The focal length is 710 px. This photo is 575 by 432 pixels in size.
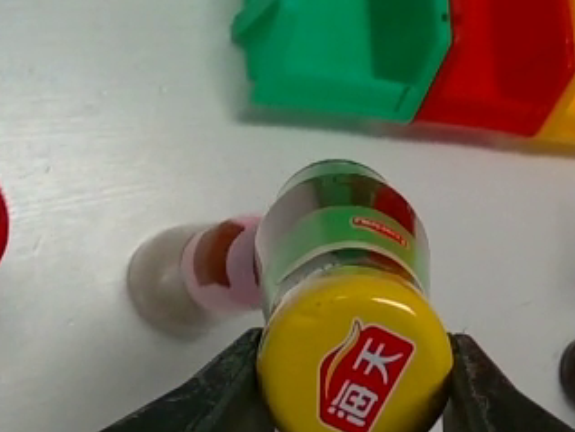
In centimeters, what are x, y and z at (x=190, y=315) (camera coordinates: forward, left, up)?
(39.7, 5.2, -5.5)

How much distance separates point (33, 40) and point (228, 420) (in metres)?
0.370

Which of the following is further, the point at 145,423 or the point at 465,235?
the point at 465,235

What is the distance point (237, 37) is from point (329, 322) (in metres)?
0.378

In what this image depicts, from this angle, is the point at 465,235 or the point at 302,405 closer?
the point at 302,405

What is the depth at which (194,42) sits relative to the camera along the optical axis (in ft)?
1.537

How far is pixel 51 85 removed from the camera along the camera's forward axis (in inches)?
16.70

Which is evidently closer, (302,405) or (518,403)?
(518,403)

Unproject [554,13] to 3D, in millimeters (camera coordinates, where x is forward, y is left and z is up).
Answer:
(524, -201, 153)

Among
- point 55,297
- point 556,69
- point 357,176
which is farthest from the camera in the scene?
point 556,69

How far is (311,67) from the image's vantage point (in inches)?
17.92

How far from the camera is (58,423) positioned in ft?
1.285

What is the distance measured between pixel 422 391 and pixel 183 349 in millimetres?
320

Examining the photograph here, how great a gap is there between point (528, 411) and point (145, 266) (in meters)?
0.334

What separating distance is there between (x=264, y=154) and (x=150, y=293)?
127 mm

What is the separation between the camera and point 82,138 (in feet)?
1.399

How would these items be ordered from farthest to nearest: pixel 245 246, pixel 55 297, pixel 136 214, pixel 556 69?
1. pixel 556 69
2. pixel 136 214
3. pixel 55 297
4. pixel 245 246

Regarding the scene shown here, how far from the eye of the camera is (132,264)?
1.381 ft

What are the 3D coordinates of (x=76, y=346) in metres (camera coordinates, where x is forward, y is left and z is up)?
(0.403, 0.114, -0.072)

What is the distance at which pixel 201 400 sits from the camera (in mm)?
103

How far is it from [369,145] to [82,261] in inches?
8.46

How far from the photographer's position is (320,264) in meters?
0.144

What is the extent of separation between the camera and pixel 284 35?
0.430 meters
